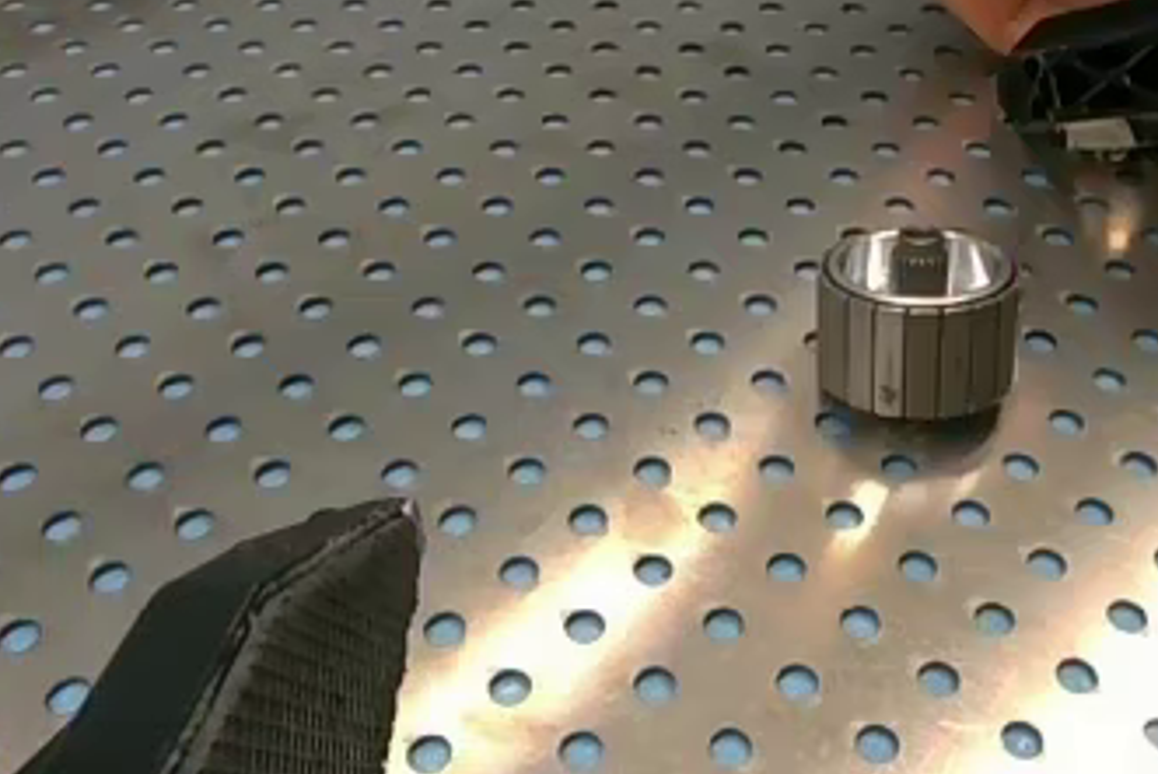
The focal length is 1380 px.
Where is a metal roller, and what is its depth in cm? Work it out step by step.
Pixel: (914, 302)
Edge pixels: (820, 323), (1016, 323)
Size in pixels = 1016 - 820 = 196 px
Real size ≈ 3.3 cm
Distance = focal length · real size / size in pixels = 1380 · 3.3 / 196 = 23.2 cm
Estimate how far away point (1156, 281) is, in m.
0.27
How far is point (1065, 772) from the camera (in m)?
0.19
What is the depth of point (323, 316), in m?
0.26
